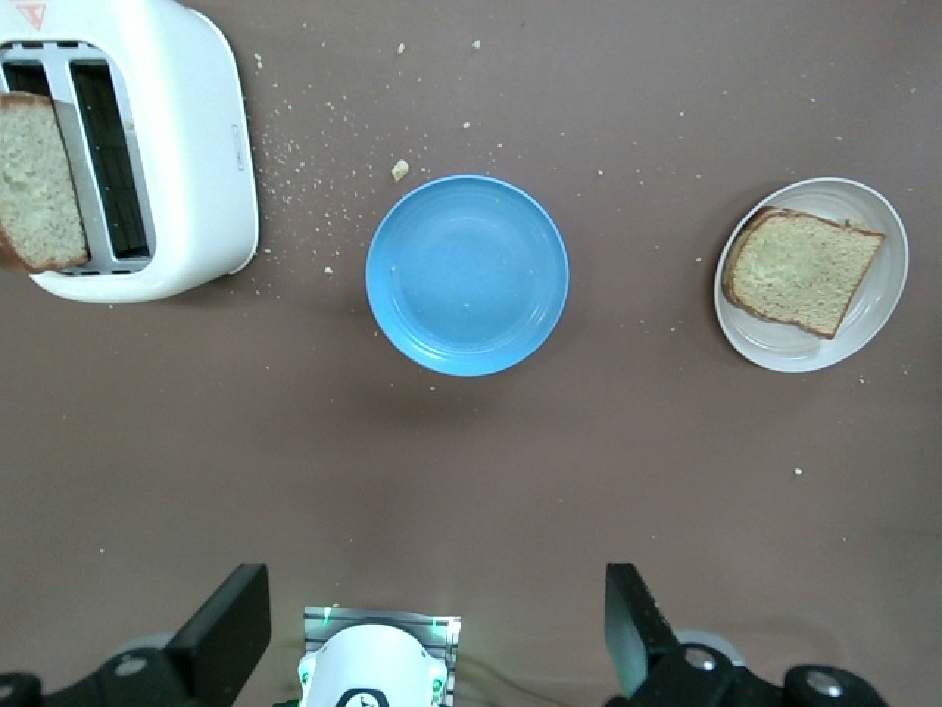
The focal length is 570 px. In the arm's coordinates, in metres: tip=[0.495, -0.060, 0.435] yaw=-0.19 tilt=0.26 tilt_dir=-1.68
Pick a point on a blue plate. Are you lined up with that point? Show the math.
Blue plate: at (465, 261)
Where the gripper would land: (455, 274)
Gap right in the image ~ 0.012 m
Gap up in the image ~ 0.013 m
Image right, in the arm's axes = (cos(yaw), sin(yaw)) = (cos(-0.19), sin(-0.19)) = (0.982, -0.189)
Image up, in the arm's axes = (-sin(yaw), cos(yaw)) = (0.189, 0.982)
Move = gap right * image right + gap up * image up = 0.012 * (0.982, -0.189) + 0.013 * (0.189, 0.982) = (0.014, 0.010) m
Target = tip + move = (0.495, -0.060) + (0.014, 0.010) = (0.509, -0.050) m
Length of the move = sqrt(0.014**2 + 0.010**2) = 0.017 m
Lined up (within 0.02 m)? 0.017 < 0.02, so yes
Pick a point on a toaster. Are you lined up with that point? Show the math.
Toaster: at (139, 74)
Where the gripper would land: (455, 274)
Gap right in the image ~ -0.199 m
Gap up in the image ~ 0.168 m
Image right, in the arm's axes = (cos(yaw), sin(yaw)) = (cos(-0.19), sin(-0.19)) = (0.982, -0.189)
Image up, in the arm's axes = (-sin(yaw), cos(yaw)) = (0.189, 0.982)
Move = gap right * image right + gap up * image up = -0.199 * (0.982, -0.189) + 0.168 * (0.189, 0.982) = (-0.164, 0.203) m
Target = tip + move = (0.495, -0.060) + (-0.164, 0.203) = (0.331, 0.143) m
Length of the move = sqrt((-0.164)**2 + 0.203**2) = 0.261 m
Lined up (within 0.02 m)? 0.261 >= 0.02, so no
